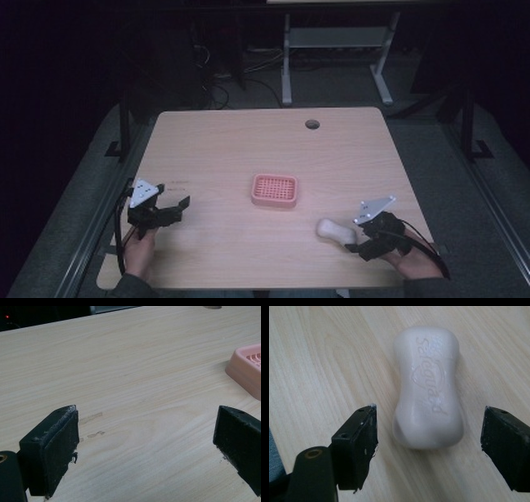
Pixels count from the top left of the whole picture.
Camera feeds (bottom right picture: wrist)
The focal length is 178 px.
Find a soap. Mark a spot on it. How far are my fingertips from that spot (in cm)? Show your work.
Where the fingertips would meet: pixel (426, 414), depth ≈ 11.2 cm
Soap: pixel (428, 388), depth ≈ 12.0 cm
Forward = object depth - fingertip depth = 12.0 - 11.2 = 0.8 cm
Right of the fingertips ≈ 0.2 cm
Down from the fingertips ≈ -1.7 cm
Straight-line distance = √(forward² + right² + down²) = √(0.8² + 0.2² + (-1.7)²) = 1.9 cm
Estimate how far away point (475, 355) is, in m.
0.163
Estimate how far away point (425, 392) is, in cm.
11.9
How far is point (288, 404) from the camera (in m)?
0.143
